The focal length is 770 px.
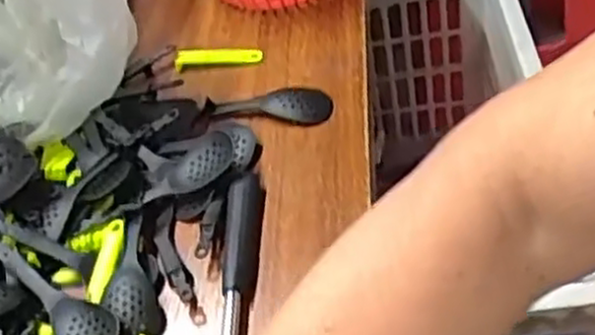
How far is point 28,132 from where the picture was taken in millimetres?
608

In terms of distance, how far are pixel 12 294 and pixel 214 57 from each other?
273mm

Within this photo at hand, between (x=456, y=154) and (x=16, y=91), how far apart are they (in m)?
0.368

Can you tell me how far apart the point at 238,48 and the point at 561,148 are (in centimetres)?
41.2

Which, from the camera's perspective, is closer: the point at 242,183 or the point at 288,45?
the point at 242,183

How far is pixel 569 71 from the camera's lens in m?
0.316

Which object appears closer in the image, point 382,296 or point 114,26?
point 382,296

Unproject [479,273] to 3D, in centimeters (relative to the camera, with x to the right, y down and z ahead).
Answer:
(7.8, 4.6, 33.1)

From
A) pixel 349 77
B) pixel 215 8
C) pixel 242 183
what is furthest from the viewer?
pixel 215 8

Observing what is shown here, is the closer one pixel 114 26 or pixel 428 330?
pixel 428 330

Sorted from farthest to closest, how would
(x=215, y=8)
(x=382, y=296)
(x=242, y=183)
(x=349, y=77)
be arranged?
(x=215, y=8), (x=349, y=77), (x=242, y=183), (x=382, y=296)

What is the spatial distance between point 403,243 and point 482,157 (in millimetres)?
51

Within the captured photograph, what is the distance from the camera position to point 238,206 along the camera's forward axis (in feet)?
1.775

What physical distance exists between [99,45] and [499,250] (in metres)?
0.345

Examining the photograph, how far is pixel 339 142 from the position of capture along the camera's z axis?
60.0 cm

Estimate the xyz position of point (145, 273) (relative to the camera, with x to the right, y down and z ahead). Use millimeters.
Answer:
(-101, 70, 519)

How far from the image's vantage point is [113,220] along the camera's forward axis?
549mm

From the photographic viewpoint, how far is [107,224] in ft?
1.820

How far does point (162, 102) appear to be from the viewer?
0.642 metres

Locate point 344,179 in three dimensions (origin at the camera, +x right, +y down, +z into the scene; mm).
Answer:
(34, 9, 564)

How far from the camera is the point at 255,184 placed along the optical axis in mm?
561

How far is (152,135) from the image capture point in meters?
0.594

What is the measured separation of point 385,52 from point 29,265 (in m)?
0.781
